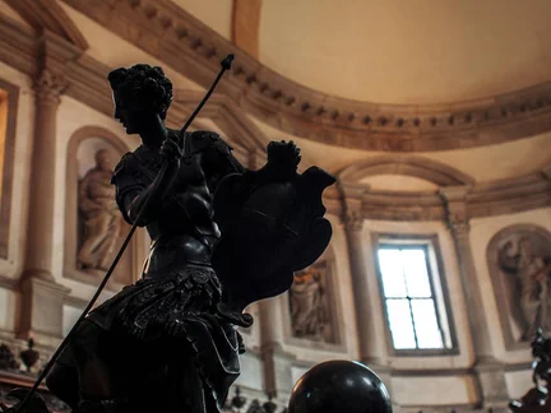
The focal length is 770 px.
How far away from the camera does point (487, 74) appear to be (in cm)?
1639

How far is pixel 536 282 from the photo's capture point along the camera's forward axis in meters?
15.0

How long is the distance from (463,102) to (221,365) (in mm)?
14521

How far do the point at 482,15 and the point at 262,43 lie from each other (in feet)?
15.2

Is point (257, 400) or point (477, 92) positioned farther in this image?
point (477, 92)

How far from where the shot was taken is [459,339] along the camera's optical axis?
14629mm

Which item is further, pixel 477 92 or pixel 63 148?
pixel 477 92

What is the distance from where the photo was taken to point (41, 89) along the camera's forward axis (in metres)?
10.6

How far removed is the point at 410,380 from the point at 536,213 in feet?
14.2

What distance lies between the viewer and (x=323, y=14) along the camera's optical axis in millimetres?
15671

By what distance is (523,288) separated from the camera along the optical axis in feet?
49.4

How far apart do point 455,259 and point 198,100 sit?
610 cm

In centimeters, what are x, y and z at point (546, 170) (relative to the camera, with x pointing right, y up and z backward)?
(532, 71, -1537)

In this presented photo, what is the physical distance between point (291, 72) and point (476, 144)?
4.13 m

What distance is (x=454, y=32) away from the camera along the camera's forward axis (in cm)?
1619

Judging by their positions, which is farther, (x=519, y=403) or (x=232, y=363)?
(x=519, y=403)

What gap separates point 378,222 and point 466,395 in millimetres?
3713

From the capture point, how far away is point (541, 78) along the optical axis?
16.2 metres

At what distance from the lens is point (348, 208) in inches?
593

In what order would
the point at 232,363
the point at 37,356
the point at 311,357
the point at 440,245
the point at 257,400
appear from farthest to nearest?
the point at 440,245 > the point at 311,357 > the point at 257,400 > the point at 37,356 > the point at 232,363

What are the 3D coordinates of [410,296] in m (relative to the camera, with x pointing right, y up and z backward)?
(2.63, -1.76, -15.18)

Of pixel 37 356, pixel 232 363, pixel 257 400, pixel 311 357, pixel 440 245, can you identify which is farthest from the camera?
pixel 440 245

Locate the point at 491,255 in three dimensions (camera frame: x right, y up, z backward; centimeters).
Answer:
(428, -97, -1544)
